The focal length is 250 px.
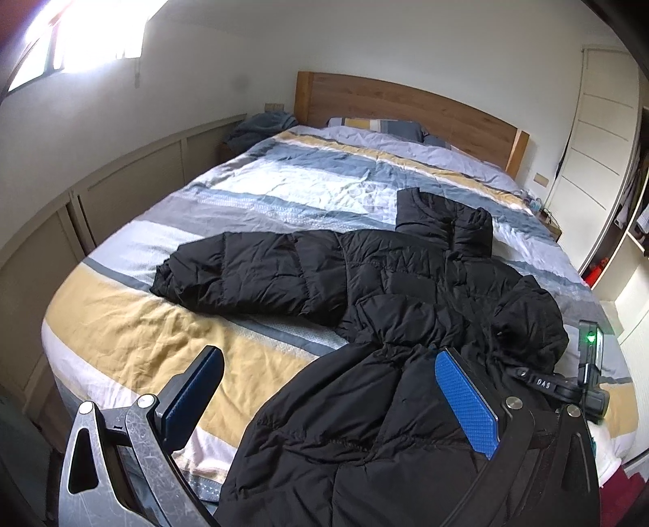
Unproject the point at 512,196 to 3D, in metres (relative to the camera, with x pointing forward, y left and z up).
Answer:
(1.218, -1.165, 0.504)

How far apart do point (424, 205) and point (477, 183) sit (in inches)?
39.36

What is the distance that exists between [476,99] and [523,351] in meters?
1.914

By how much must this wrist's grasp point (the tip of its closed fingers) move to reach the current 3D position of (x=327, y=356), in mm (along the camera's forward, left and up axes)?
(183, 3, -70)

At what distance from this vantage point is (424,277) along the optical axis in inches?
18.67

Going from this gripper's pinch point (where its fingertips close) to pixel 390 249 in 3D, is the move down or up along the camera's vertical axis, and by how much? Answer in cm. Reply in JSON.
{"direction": "up", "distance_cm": 8.8}

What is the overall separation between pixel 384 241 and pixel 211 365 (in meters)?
0.460

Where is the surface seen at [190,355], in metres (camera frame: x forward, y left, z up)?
(0.324, 0.213, -0.122)

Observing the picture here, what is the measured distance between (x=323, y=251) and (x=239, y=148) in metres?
1.547

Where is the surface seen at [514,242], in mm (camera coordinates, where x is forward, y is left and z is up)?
(751, -698, 127)

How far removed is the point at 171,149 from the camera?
1.108m

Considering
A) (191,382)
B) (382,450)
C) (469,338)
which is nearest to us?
(191,382)

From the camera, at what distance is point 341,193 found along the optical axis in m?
0.790

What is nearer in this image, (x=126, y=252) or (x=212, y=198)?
(x=126, y=252)

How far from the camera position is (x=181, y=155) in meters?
1.216

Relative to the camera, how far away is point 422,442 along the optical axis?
0.219m

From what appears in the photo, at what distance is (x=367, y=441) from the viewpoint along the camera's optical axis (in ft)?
0.759

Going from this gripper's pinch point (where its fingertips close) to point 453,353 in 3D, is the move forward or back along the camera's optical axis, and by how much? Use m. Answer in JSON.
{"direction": "back", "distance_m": 0.034}

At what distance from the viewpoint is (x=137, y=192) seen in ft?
3.175

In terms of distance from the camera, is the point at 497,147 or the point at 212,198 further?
the point at 497,147

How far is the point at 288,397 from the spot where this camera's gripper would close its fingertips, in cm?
17.6

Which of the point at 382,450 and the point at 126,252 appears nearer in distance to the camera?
the point at 382,450

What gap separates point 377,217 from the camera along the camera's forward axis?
2.291ft

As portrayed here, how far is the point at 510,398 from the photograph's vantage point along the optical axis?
2.42 inches

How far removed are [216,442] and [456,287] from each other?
1.658 ft

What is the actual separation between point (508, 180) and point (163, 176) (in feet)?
7.201

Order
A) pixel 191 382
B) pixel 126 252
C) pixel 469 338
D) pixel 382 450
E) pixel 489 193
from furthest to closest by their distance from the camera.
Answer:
pixel 489 193
pixel 126 252
pixel 469 338
pixel 382 450
pixel 191 382
